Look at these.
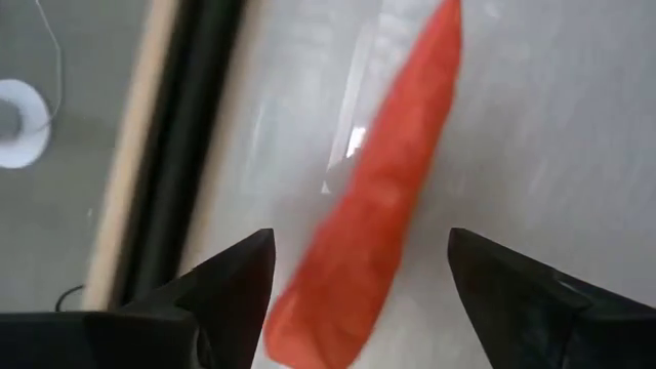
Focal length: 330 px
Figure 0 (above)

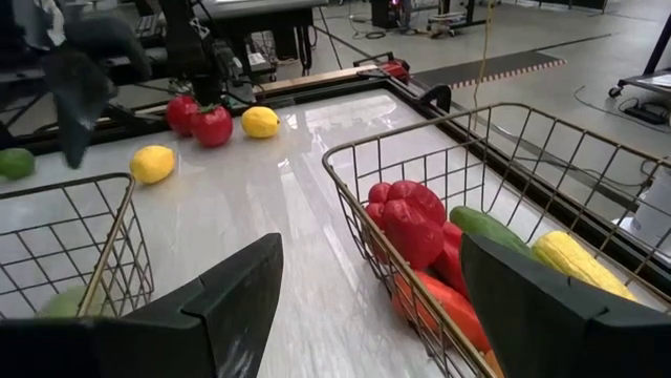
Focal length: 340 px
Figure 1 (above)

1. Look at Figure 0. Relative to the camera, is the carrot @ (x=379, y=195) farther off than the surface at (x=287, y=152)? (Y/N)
N
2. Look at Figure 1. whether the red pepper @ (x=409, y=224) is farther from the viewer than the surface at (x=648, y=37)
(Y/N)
N
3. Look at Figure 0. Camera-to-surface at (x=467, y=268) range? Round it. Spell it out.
four inches
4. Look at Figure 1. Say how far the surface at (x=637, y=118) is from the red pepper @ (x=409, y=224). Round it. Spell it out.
one hundred eleven inches
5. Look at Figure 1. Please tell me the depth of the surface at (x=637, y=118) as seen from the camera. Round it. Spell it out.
eighty-nine inches
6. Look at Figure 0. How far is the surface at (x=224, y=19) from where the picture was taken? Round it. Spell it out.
five inches
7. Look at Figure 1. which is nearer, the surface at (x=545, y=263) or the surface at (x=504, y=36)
the surface at (x=545, y=263)
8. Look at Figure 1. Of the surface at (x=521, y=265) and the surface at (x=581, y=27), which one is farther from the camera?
the surface at (x=581, y=27)
